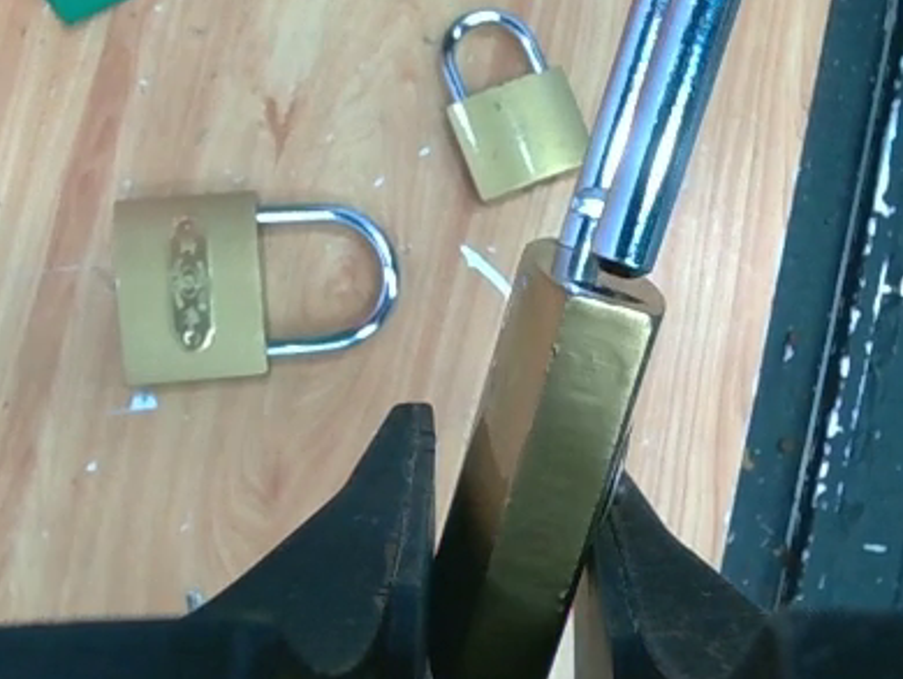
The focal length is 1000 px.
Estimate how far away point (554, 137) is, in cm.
38.0
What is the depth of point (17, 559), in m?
0.353
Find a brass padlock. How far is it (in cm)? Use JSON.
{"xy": [580, 327], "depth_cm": 9.8}
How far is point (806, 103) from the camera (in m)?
0.404
